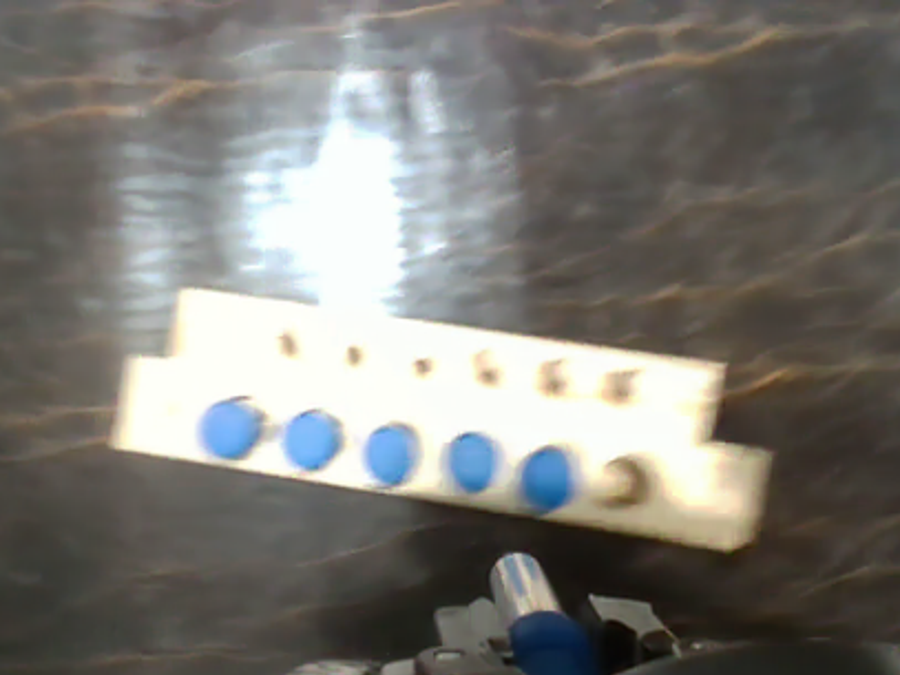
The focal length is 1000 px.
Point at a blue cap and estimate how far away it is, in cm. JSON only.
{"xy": [233, 419], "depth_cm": 34.0}
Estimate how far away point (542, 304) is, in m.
0.45
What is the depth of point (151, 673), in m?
0.46
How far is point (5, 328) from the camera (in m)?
0.45
